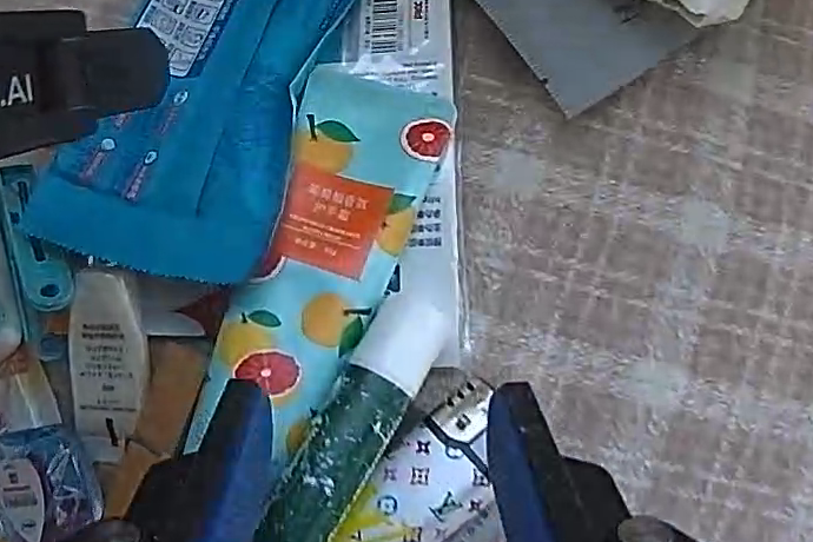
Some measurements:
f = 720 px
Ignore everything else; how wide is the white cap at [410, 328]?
0.6 in
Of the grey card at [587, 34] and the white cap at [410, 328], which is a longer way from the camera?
The grey card
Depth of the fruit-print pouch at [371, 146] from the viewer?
6.7 in
